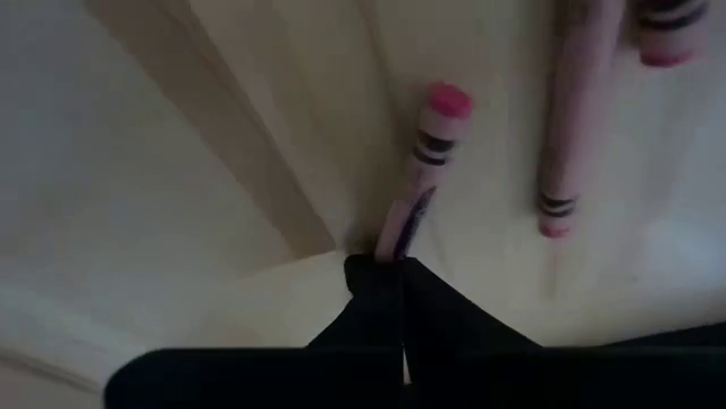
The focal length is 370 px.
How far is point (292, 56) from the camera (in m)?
0.069
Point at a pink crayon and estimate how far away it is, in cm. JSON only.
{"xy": [672, 18], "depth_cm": 6.4}
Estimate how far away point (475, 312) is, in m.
0.070
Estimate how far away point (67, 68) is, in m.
0.068
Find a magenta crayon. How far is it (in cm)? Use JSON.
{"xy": [593, 21], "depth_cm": 6.3}
